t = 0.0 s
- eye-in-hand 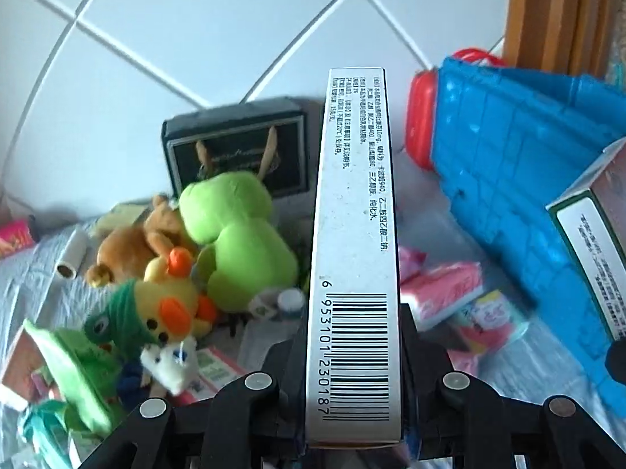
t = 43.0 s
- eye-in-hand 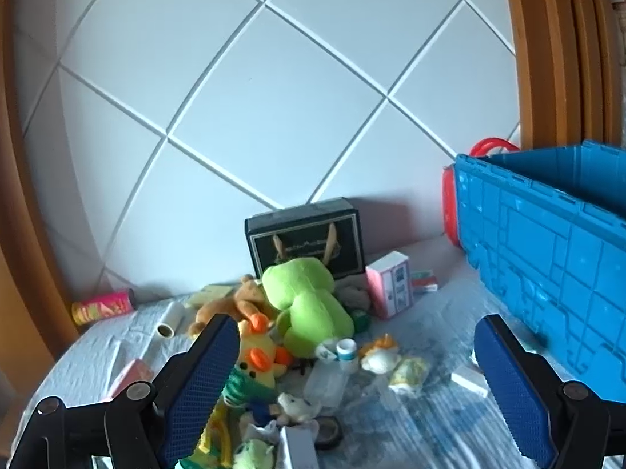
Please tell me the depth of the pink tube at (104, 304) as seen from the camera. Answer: 30.5 in
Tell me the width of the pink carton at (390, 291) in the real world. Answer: 3.6 in
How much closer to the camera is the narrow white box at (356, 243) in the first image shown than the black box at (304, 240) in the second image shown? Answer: 29.4 in
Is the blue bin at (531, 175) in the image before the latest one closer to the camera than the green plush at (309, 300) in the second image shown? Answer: yes
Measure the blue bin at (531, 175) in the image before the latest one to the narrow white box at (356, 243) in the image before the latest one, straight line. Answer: 14.5 in
